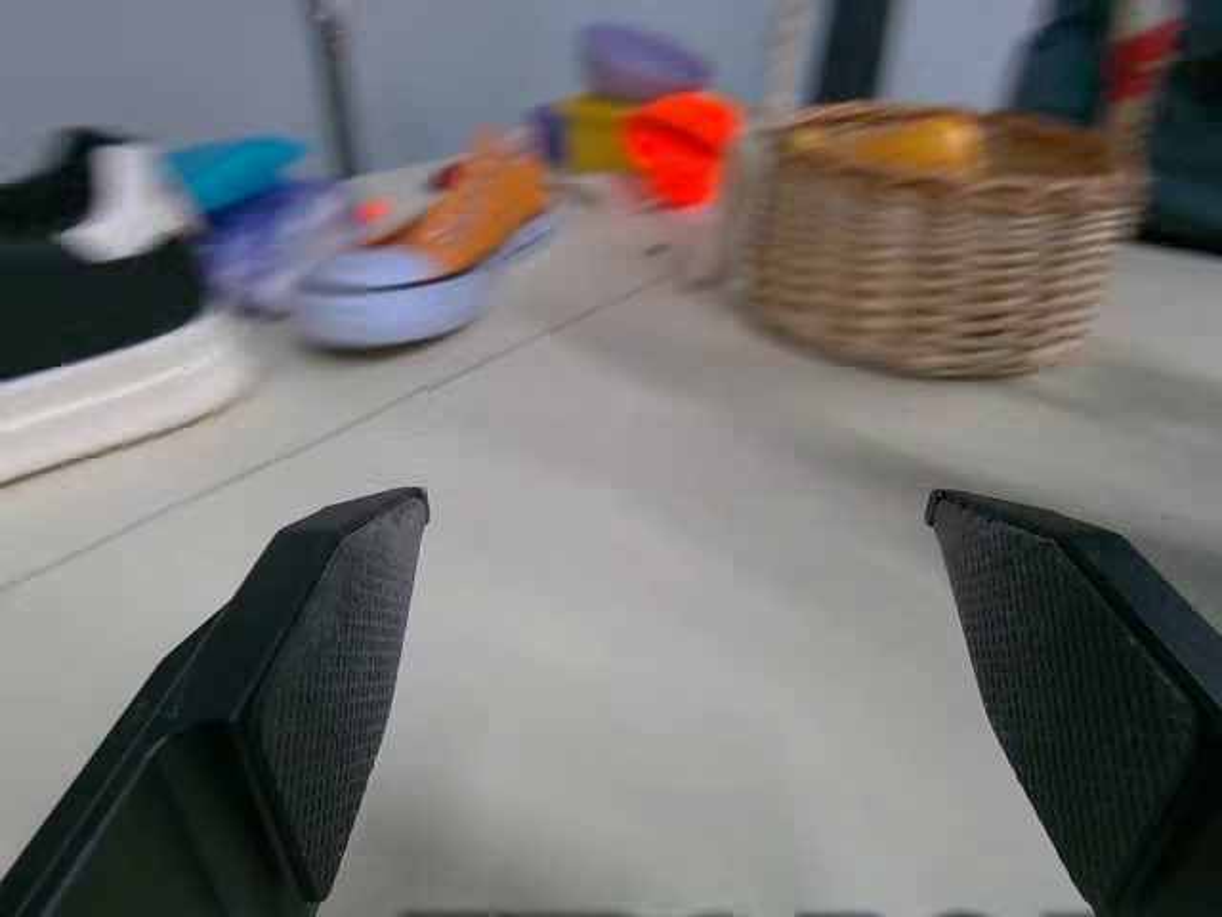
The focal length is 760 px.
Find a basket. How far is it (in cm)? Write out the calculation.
Pixel: (909, 272)
Edge pixels: (732, 188), (1142, 188)
Span in the image = 1142 − 732 = 410 px
Physical span ≈ 19.8 cm
Distance from the camera = focal length × physical span ÷ span in the image = 760 × 19.8 ÷ 410 = 36.7 cm
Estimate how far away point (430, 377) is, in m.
0.365
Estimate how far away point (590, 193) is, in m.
0.626
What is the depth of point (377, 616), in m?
0.084
